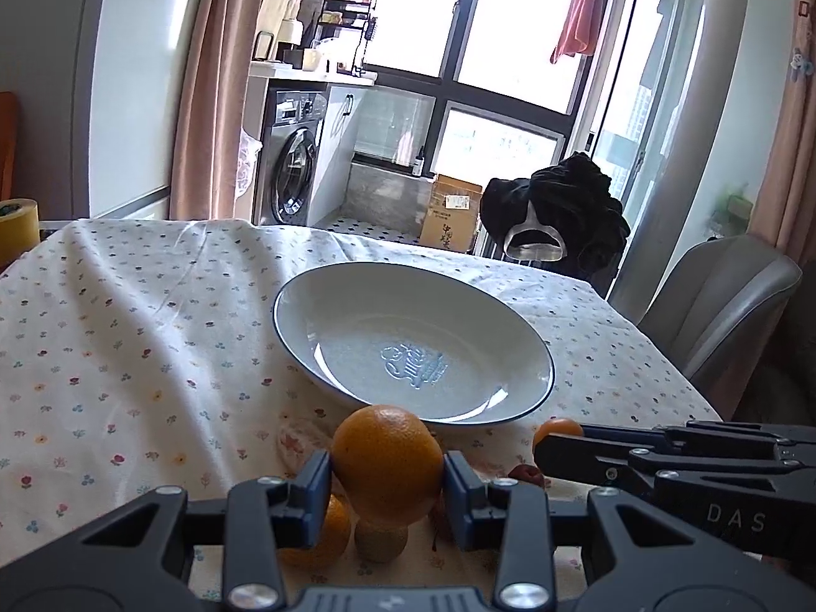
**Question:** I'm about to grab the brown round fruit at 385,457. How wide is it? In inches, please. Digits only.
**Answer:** 1.3

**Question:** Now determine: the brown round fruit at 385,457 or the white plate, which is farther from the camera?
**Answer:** white plate

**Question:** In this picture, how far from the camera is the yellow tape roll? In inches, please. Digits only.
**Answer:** 13.1

